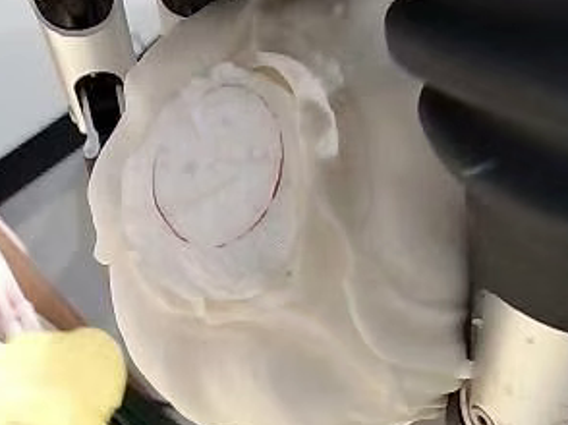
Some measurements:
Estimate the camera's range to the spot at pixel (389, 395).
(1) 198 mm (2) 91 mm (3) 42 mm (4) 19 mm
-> 2
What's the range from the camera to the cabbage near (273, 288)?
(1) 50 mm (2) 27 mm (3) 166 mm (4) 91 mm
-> 4
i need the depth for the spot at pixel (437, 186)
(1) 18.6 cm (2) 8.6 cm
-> 2
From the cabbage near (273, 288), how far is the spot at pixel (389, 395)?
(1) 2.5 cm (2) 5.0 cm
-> 1
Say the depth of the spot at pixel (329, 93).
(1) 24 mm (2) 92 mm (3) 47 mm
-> 2
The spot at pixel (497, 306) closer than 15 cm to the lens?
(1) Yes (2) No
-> 1
